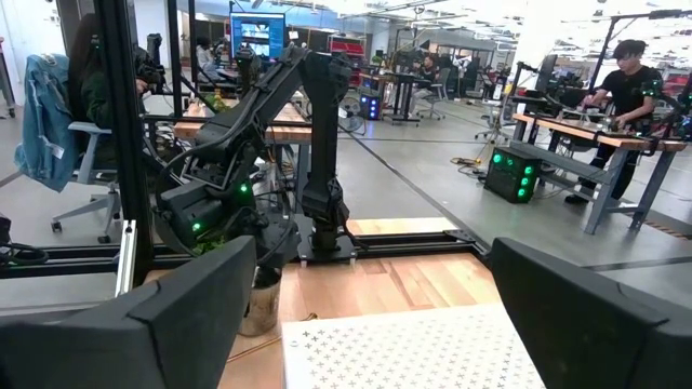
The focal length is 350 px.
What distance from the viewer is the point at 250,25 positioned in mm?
2973

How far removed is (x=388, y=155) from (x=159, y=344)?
480.1 cm

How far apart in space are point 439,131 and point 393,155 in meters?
1.446

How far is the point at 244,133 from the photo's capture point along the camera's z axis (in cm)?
46.0

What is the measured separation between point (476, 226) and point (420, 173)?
1295 millimetres

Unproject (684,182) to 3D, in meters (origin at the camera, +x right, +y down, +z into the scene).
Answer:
(4.223, -0.134, 4.315)

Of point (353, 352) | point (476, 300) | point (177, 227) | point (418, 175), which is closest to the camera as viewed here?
point (353, 352)

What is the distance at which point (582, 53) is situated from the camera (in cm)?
386.7

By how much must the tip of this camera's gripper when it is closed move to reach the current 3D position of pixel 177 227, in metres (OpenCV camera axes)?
(-0.210, 0.023, 0.309)

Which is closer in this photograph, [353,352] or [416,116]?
[353,352]

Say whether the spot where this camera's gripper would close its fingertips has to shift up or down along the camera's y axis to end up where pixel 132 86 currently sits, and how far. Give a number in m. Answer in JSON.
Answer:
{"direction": "up", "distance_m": 0.184}

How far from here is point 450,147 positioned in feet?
17.319

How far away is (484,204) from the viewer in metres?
3.452

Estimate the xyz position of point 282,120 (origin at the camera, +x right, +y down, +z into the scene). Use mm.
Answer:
(-369, -436, 2113)

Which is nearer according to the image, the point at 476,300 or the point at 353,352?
the point at 353,352

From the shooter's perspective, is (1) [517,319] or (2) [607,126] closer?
(1) [517,319]

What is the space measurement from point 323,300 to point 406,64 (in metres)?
5.493

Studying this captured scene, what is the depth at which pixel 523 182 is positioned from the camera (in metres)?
3.512

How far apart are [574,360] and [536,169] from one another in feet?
12.812

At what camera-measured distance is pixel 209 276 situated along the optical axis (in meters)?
0.078

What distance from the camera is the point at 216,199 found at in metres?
0.447

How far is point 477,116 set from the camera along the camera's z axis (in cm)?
552.8

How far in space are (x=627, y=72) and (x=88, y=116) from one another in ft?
13.203

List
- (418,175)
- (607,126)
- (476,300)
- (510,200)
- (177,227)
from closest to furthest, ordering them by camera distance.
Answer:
(177,227), (476,300), (607,126), (510,200), (418,175)

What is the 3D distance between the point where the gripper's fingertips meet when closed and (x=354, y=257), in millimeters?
669

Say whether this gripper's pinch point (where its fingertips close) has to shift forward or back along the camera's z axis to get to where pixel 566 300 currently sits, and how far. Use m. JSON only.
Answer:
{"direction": "back", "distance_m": 0.033}

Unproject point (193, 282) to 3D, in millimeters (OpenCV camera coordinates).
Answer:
(-31, 19, 73)
